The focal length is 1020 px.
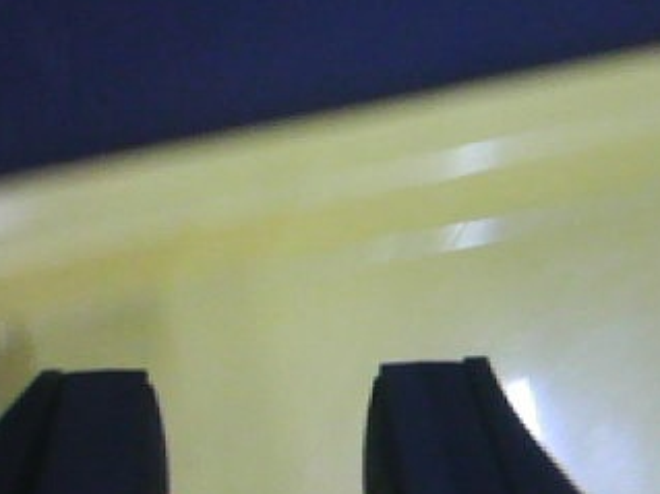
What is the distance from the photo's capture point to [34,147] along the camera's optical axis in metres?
0.231

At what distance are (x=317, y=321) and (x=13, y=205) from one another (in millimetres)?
74

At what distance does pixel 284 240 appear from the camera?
0.221m

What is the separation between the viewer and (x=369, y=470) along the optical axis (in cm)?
10.8

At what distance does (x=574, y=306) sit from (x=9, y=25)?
14.9cm

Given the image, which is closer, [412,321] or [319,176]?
[319,176]

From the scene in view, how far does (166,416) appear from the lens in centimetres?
23.2

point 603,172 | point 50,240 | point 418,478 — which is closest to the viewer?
point 418,478

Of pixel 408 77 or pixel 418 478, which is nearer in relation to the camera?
pixel 418 478

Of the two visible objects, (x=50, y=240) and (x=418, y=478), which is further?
(x=50, y=240)

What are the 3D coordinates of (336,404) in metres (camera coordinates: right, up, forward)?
(0.001, -0.036, 0.237)

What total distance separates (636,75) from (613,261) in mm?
47

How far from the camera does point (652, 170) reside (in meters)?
0.247

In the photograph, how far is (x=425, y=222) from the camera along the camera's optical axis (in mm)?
229

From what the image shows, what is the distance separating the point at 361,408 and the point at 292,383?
0.017 metres

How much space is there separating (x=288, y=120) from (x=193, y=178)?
1.63 inches

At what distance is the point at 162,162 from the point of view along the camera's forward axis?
20.9 centimetres

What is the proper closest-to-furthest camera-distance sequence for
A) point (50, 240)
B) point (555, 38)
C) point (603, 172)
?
point (50, 240) < point (603, 172) < point (555, 38)

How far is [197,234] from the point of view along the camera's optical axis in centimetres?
20.8

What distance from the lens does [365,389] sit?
23.7 cm

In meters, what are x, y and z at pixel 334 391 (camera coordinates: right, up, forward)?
(0.001, -0.033, 0.237)

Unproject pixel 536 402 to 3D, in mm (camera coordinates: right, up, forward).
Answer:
(48, -36, 244)

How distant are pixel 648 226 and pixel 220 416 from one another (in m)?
0.111
